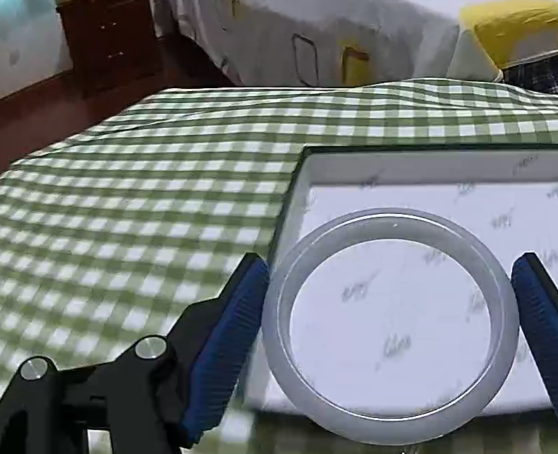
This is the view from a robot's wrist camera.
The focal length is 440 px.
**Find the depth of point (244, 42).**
1.088 m.

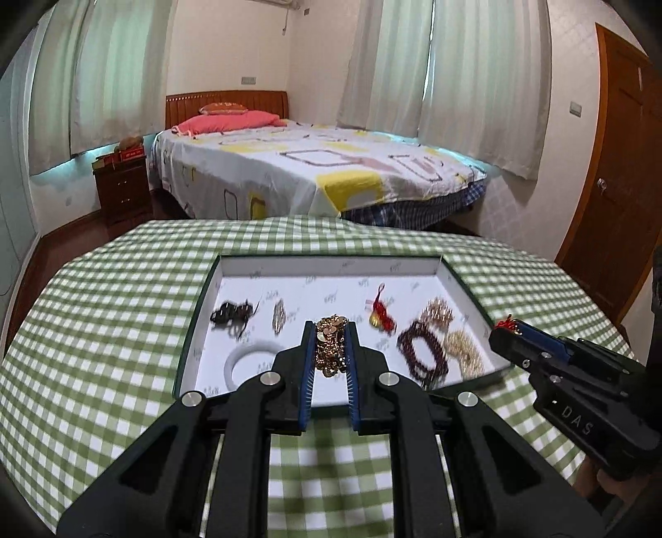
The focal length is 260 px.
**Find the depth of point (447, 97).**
1.276 m.

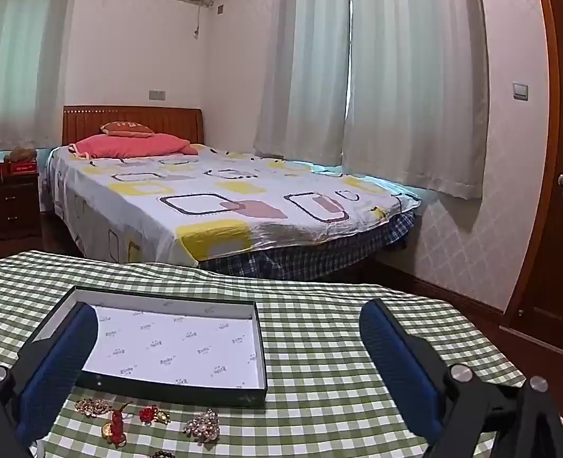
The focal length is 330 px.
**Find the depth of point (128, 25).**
2.179 m.

